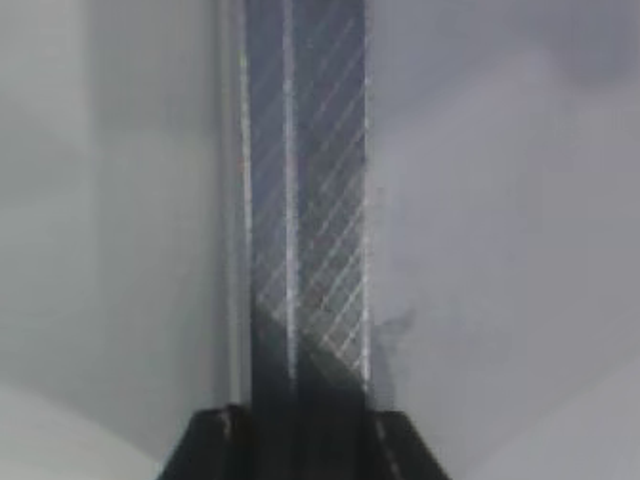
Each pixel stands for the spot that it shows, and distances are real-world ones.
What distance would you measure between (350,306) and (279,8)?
0.138ft

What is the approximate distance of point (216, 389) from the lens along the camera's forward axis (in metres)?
0.134

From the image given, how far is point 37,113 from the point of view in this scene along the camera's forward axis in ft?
0.384

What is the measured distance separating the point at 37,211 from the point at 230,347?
0.115 ft

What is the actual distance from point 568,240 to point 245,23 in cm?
6.0

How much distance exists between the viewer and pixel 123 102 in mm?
124

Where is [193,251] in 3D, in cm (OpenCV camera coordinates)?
(-1.8, 0.2, 13.1)

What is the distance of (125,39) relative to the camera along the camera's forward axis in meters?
0.123

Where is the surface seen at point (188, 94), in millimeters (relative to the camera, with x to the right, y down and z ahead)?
(-18, -20, 127)

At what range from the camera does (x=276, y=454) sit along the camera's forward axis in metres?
0.131

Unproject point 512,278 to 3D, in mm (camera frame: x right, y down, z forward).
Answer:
(29, 6, 145)

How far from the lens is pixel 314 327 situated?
0.131m

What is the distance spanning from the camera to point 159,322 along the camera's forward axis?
0.417 ft

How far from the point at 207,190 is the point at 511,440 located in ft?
0.207

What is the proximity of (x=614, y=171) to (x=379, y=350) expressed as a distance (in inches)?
1.77

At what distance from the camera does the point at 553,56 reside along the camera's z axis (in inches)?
5.45

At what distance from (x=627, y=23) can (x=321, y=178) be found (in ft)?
0.170

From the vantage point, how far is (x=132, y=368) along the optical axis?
0.123 meters
